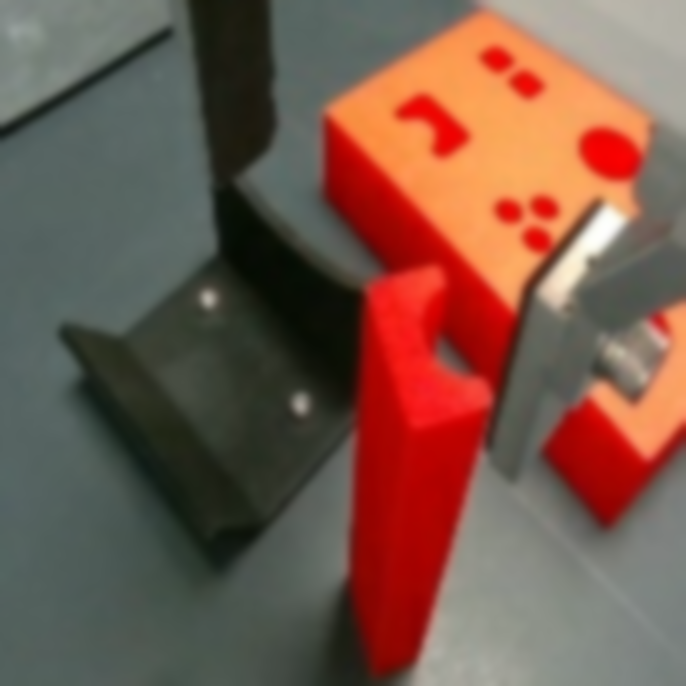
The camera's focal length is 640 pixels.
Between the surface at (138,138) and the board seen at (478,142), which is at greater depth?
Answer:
the surface at (138,138)
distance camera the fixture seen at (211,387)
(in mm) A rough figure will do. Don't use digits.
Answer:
three hundred thirty-eight millimetres
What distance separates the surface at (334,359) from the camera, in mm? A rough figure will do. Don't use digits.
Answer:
three hundred thirty-six millimetres
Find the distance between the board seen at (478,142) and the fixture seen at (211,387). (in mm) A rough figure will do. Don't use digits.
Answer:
one hundred eighty-three millimetres
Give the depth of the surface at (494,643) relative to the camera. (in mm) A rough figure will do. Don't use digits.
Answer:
two hundred eighty-five millimetres
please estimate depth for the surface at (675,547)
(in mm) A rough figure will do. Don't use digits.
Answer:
three hundred eleven millimetres
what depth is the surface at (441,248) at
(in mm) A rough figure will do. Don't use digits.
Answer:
three hundred forty-one millimetres
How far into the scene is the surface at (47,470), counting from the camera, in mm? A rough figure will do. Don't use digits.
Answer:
three hundred eighteen millimetres
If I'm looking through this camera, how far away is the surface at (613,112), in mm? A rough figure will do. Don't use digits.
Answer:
three hundred eighty-nine millimetres
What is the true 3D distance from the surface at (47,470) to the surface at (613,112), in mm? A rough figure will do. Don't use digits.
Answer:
three hundred fifty-three millimetres
